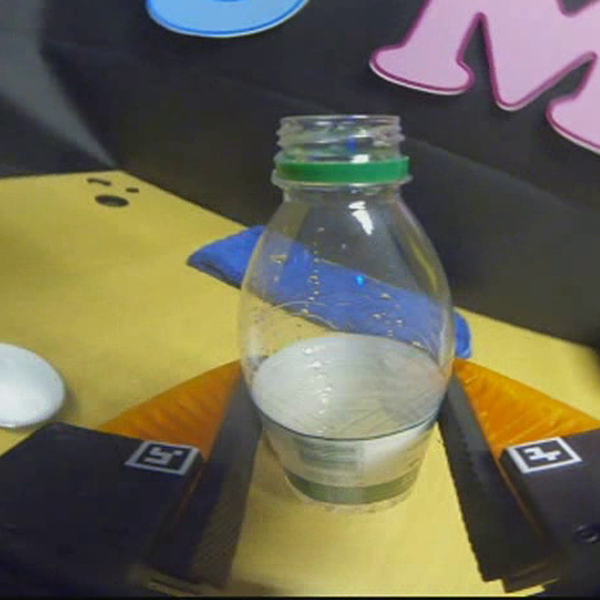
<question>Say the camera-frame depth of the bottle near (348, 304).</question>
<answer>99 millimetres.</answer>
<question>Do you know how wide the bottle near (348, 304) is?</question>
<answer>55 millimetres.</answer>
